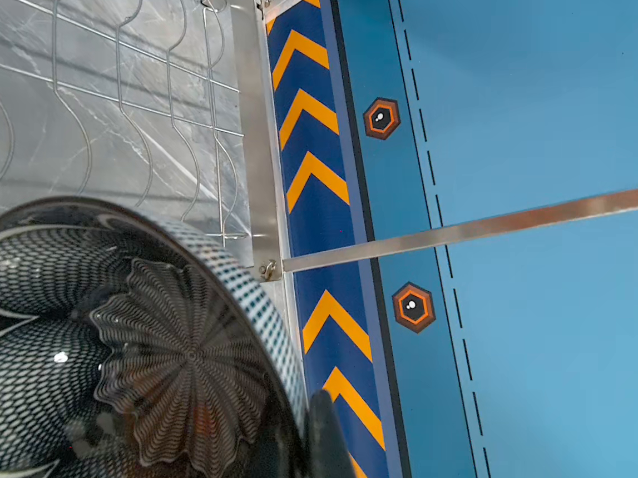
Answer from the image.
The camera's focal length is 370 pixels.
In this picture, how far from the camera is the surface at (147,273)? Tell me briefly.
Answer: 130 mm from the camera.
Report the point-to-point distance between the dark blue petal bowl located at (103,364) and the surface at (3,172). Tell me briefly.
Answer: Just about 145 mm.
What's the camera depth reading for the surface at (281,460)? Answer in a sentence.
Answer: Its depth is about 75 mm.
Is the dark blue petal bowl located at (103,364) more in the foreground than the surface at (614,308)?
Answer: Yes
